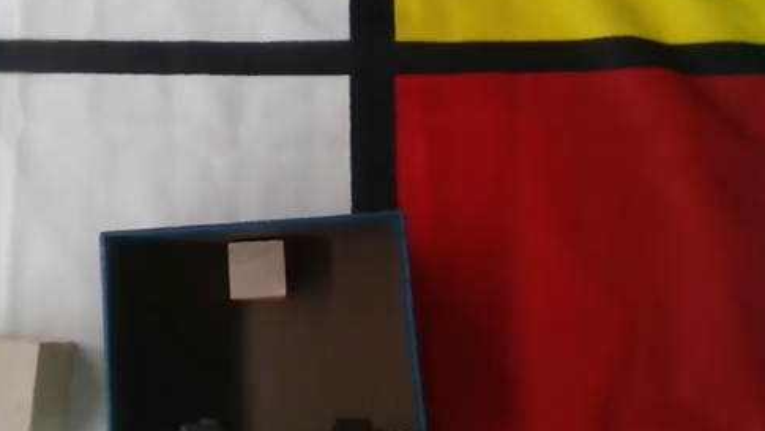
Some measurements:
is the tiny tan block near (256, 254) over 39 mm wide

No

What's the range from the camera to the tiny tan block near (256, 254)?

Approximately 373 mm

How far from the camera would you say the gift box near (245, 349) is?

Approximately 394 mm

